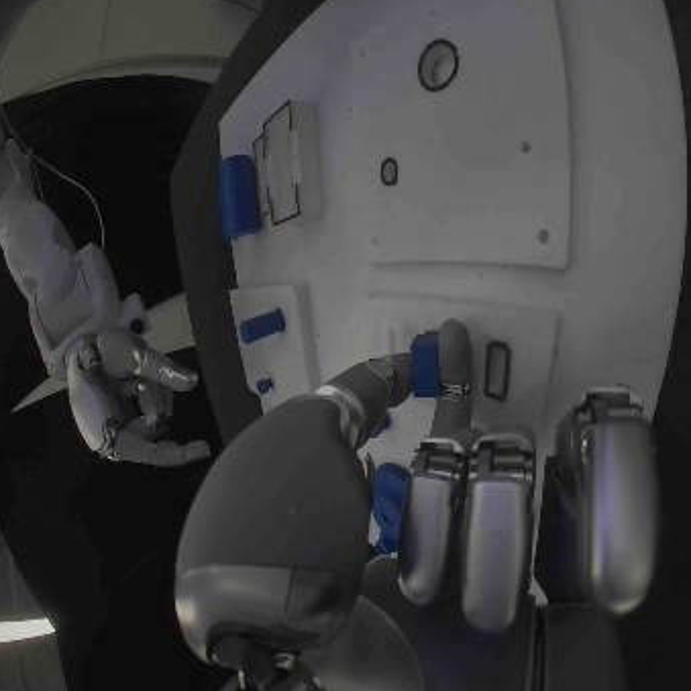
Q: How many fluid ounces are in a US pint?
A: There are 16 US fluid ounces in a US pint.
Q: how far the small blue peg at x=427, y=365 from pixel x=300, y=288
Use centimeters. Round it. Return JSON.
A: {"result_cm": 13}
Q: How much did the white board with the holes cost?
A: The photo can't show what the board cost.
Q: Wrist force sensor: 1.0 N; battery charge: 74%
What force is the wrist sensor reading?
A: 1.0 N
Q: How far does the camera sit from pixel x=304, y=210? Use centimeters. Round it. Return JSON.
A: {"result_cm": 18}
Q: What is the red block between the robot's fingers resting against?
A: The block held between the fingers is blue, not red.
Q: How far back from the lens is pixel x=249, y=292? Use centimeters. Round it. Return JSON.
A: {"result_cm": 28}
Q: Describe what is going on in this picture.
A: A robotic hand is pinching a small block over a pale work surface with boards that have holes and slots in them. Several other blue parts lie around the surface, and a second robotic hand is visible on the left against a dark background.
Q: From this vantage point, how far off is pixel x=522, y=341? Use centimeters. Round it. Return JSON.
A: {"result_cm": 11}
